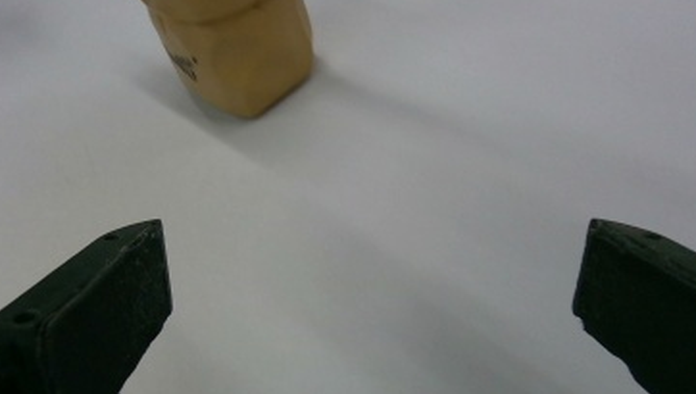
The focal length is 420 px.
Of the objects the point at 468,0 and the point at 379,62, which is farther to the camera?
the point at 468,0

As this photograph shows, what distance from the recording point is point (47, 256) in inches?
7.45

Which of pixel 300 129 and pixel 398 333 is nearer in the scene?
pixel 398 333

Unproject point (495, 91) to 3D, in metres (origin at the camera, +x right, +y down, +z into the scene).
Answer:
(0.073, -0.052, 0.210)

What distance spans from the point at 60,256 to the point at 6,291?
26 mm

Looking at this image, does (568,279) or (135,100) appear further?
(135,100)

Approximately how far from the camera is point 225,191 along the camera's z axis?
0.197 m

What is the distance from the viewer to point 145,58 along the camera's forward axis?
26.9 cm

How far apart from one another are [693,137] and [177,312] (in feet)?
0.741

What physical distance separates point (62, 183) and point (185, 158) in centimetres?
6.9

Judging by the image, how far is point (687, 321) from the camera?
6.9 centimetres

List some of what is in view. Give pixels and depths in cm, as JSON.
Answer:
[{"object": "cup", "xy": [227, 39], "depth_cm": 17.9}]

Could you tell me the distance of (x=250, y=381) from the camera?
0.481ft

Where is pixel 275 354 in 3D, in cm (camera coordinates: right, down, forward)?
(-2.6, 5.8, 15.1)

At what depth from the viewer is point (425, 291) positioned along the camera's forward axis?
15.8cm

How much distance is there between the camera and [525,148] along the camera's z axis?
0.189 meters

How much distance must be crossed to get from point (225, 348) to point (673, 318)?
0.445ft

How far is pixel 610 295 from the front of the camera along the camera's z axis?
0.271ft
